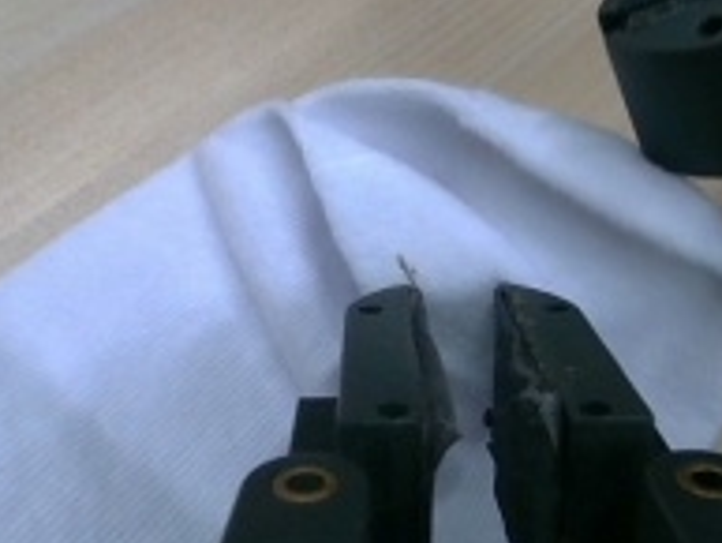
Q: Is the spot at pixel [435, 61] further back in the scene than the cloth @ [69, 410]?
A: yes
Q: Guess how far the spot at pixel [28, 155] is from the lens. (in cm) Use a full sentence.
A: Relative to the camera, the spot at pixel [28, 155] sits at a depth of 12.7 cm.
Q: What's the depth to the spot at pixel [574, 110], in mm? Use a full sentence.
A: Seen from the camera, the spot at pixel [574, 110] lies at a depth of 175 mm.
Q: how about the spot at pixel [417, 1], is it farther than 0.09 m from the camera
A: yes
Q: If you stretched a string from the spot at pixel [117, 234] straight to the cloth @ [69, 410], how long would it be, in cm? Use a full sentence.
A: The distance separating the spot at pixel [117, 234] and the cloth @ [69, 410] is roughly 2.9 cm.
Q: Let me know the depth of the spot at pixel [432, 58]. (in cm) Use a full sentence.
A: Relative to the camera, the spot at pixel [432, 58] sits at a depth of 16.7 cm.
